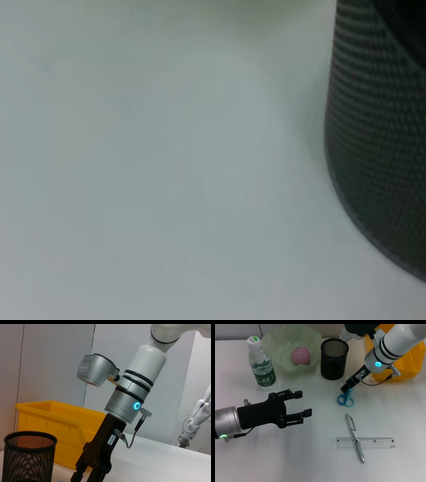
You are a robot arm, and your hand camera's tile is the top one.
### How far back from the lens is the spot at (360, 76)? I need it in centimeters. Just the number.
15.6

### From where the camera stands, is the spot at (347, 78) or the spot at (416, 79) closer?
spot at (416, 79)

### How far from the spot at (416, 79) is the spot at (131, 79)? I need it in centimeters. Just the number.
12.0

### From this vantage point, how far off is the spot at (350, 165)? I need it in centimeters. Just the number.
19.5

### Estimate the distance between the camera and the spot at (131, 79). I need it in centimeters. Just the number.
23.8

### Estimate the camera's range to the spot at (175, 260). I need it in centimeters. Just the number.
22.3

### What's the depth to the spot at (372, 245)? I need it in centimeters. Just the number.
22.0

### what's the real distance the spot at (175, 260) to the spot at (347, 78)
I need it in centimeters. Just the number.
7.5

